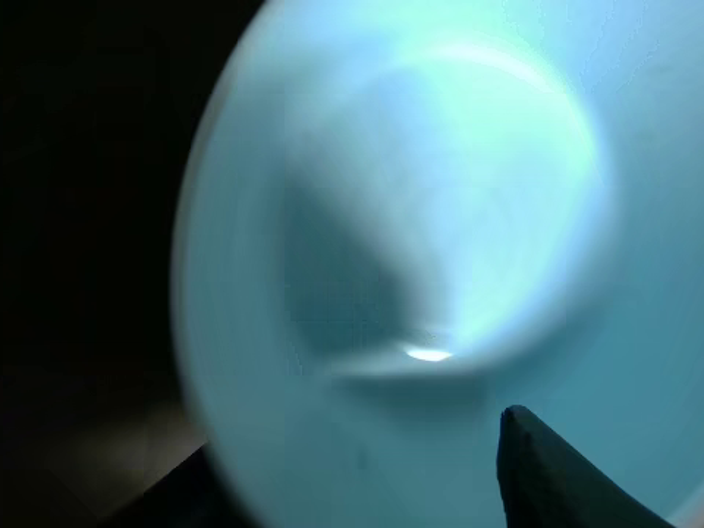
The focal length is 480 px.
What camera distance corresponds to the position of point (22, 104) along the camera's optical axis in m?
0.091

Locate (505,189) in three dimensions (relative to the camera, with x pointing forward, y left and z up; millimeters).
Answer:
(117, -38, 19)

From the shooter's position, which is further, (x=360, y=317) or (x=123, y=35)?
(x=360, y=317)

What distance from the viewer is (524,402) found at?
126mm

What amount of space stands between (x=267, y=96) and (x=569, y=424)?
4.51 inches

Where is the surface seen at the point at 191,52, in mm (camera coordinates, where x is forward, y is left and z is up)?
(96, 32, 42)

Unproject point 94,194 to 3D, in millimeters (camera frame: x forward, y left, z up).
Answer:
(96, 50, 14)

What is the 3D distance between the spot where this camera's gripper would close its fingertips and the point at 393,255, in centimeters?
4.0

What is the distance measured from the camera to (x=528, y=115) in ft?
0.376

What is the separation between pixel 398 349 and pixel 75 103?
0.086 meters

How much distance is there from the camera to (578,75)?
11.6 cm

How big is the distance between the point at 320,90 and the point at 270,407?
0.234ft

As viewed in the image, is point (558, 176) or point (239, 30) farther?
point (558, 176)

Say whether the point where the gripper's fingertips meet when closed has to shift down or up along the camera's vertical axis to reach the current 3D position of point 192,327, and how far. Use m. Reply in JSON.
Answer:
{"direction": "up", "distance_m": 0.020}

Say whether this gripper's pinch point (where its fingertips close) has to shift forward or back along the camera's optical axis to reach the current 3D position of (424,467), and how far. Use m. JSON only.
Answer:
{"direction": "forward", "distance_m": 0.020}

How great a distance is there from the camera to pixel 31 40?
89 mm

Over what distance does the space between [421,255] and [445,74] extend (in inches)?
1.67

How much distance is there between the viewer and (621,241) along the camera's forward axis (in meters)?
0.128

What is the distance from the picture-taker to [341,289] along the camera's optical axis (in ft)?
0.366

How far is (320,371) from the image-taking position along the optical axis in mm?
113

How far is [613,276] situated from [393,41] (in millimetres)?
87

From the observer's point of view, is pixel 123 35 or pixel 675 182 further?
pixel 675 182

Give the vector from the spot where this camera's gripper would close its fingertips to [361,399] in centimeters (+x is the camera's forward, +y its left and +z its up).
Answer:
(2.0, 0.3, 0.1)

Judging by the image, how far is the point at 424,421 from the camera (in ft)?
0.391

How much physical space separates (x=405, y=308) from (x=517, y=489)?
0.048 meters
